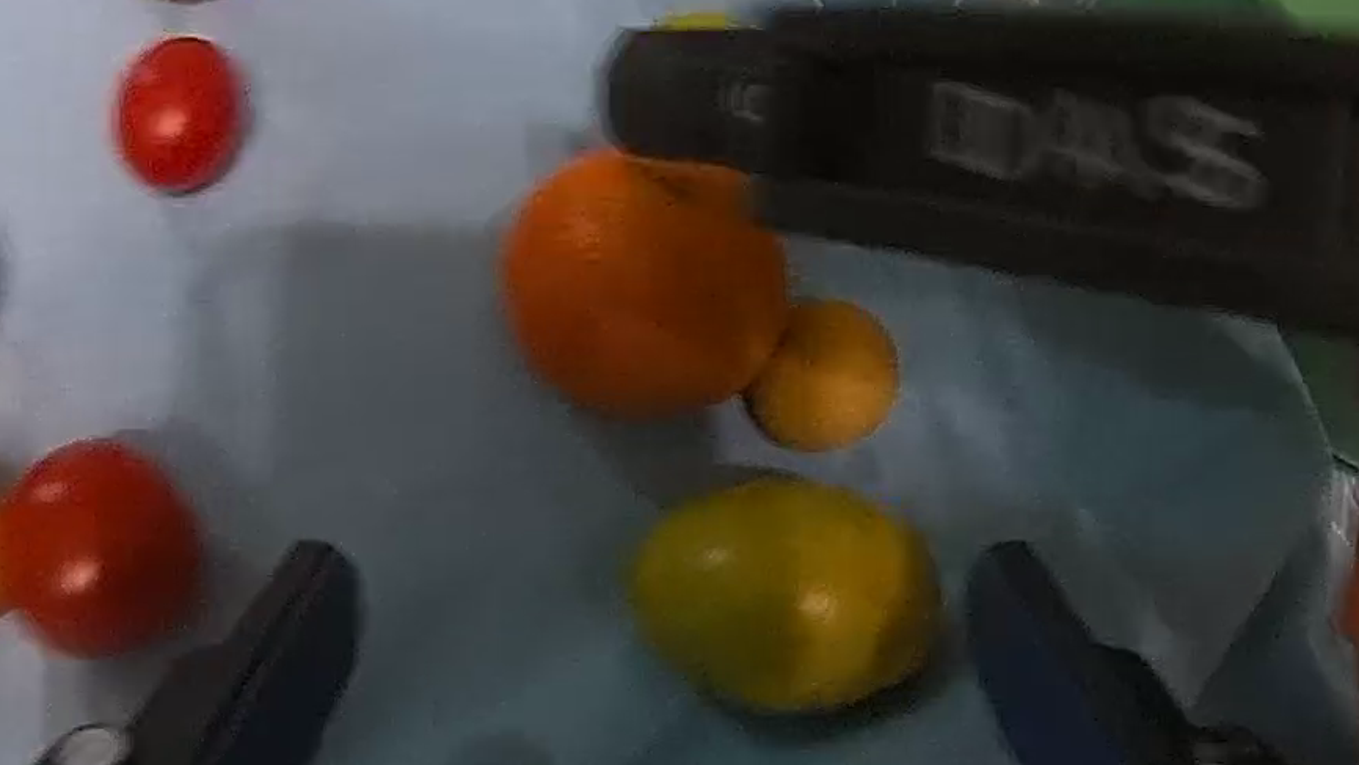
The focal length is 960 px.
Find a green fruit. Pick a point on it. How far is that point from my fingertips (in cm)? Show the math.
Where the fingertips would meet: pixel (676, 555), depth ≈ 13.1 cm
Green fruit: pixel (783, 592), depth ≈ 12.4 cm
Ahead = object depth - fingertip depth = 12.4 - 13.1 = -0.7 cm
Right of the fingertips ≈ 1.4 cm
Down from the fingertips ≈ 0.4 cm
Total distance = √(ahead² + right² + down²) = √((-0.7)² + 1.4² + 0.4²) = 1.6 cm
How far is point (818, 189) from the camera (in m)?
0.07
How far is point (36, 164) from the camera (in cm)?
15.4
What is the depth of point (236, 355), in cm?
14.9
